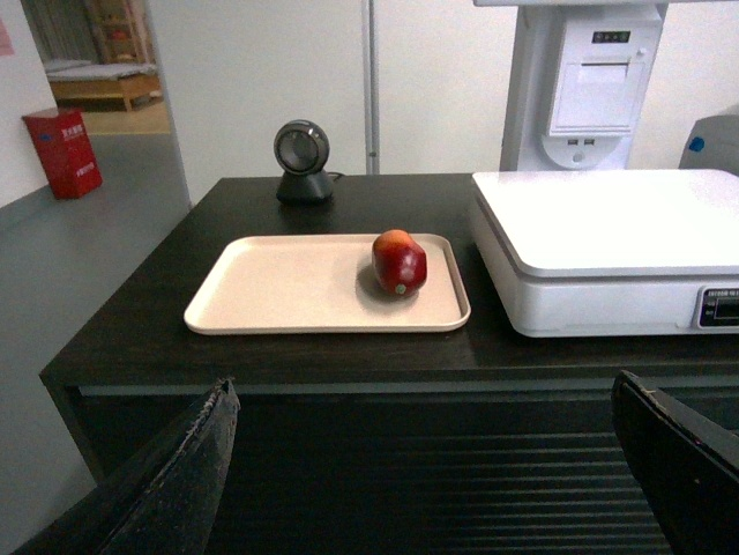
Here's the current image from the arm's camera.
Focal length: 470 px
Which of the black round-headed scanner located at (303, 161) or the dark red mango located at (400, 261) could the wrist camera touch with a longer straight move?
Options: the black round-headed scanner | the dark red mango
the black round-headed scanner

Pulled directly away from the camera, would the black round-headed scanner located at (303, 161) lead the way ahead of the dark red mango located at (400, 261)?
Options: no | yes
yes

